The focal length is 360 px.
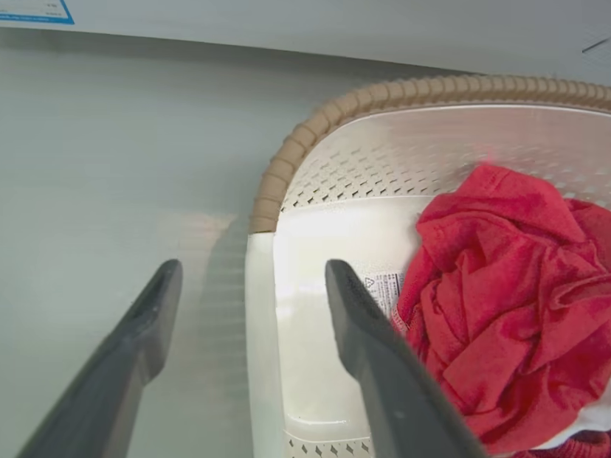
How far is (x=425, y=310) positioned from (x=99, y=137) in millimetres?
258

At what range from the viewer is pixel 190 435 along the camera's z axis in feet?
0.747

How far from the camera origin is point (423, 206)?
28.4cm

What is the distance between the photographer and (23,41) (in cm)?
23.3

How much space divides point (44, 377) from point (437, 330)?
264 mm

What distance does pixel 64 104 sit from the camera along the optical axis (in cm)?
24.2

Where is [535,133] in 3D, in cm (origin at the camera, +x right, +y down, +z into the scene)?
(13.6, -5.7, 23.8)

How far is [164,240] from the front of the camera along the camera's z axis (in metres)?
0.258

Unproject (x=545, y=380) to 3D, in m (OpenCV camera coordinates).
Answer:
(0.136, 0.086, 0.214)

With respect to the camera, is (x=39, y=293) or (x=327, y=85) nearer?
(x=39, y=293)

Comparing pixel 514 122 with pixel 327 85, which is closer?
pixel 514 122

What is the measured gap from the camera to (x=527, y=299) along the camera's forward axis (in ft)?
0.761

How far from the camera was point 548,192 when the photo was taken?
0.251m

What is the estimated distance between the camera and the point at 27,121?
230 mm

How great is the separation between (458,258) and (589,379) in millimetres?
96

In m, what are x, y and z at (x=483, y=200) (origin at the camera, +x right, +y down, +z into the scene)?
(0.117, -0.018, 0.259)

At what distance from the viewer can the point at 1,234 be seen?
0.216 metres

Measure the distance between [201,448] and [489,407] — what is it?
18.1 centimetres

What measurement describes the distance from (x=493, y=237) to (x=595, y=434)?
5.39 inches

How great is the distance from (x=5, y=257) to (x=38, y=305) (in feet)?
0.129
